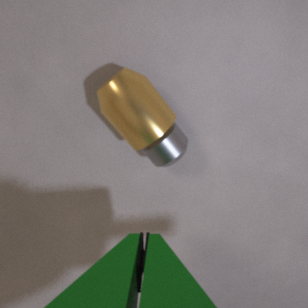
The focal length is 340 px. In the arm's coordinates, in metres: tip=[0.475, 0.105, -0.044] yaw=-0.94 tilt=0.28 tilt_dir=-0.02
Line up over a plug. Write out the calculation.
Plug: at (142, 116)
Spot straight below the gripper: (138, 198)
Gap right in the image ≈ 0.001 m
Gap up in the image ≈ 0.044 m
Image right, in the arm's axes = (cos(yaw), sin(yaw)) = (cos(-0.94), sin(-0.94)) = (0.590, -0.808)
Image up, in the arm's axes = (-sin(yaw), cos(yaw)) = (0.808, 0.590)
Move = gap right × image right + gap up × image up = 0.001 × (0.590, -0.808) + 0.044 × (0.808, 0.590) = (0.036, 0.025) m
Target = tip + move = (0.475, 0.105) + (0.036, 0.025) = (0.511, 0.130) m
Length of the move = √(0.036² + 0.025²) = 0.044 m
Already lined up (within 0.02 m)? 0.044 ≥ 0.02, so no
